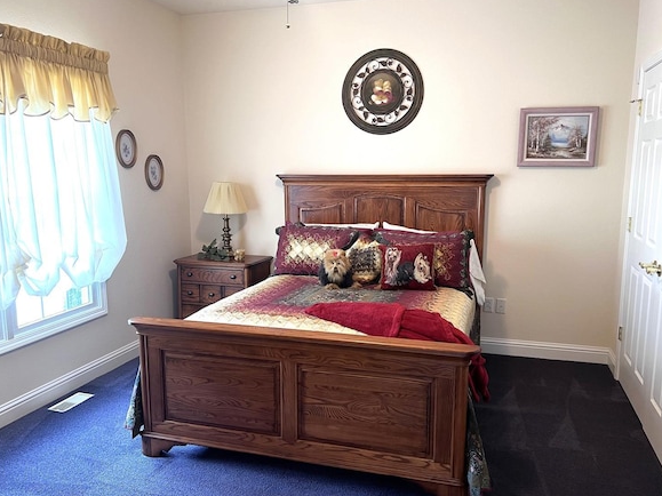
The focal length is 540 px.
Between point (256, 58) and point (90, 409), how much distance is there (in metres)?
2.87

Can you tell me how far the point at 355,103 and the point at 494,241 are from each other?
1482 mm

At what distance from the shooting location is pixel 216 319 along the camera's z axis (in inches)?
107

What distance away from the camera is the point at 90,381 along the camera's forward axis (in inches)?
141

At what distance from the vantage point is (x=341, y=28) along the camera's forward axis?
411 cm

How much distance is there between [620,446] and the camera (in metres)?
2.78

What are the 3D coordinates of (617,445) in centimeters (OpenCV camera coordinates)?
(147, 101, 279)

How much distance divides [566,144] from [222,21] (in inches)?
110

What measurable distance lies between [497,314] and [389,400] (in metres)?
2.07

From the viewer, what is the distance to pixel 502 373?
12.3ft

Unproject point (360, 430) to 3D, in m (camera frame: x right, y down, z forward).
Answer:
(0.13, 0.80, 2.35)

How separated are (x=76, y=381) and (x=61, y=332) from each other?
0.36 m

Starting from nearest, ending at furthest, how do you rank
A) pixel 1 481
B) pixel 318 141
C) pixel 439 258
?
pixel 1 481
pixel 439 258
pixel 318 141

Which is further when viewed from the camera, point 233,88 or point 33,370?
point 233,88

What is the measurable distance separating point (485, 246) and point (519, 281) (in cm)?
36

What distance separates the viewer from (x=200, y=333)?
8.16 feet

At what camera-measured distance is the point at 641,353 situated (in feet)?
10.1

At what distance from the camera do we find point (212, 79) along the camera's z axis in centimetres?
447

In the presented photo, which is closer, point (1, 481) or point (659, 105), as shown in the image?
point (1, 481)

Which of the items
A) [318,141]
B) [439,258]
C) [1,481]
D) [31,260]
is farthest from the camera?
[318,141]

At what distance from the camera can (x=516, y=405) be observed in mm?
3247

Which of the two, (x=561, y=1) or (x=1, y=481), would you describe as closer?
(x=1, y=481)

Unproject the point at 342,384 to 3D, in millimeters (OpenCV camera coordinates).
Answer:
(50, 598, 2352)
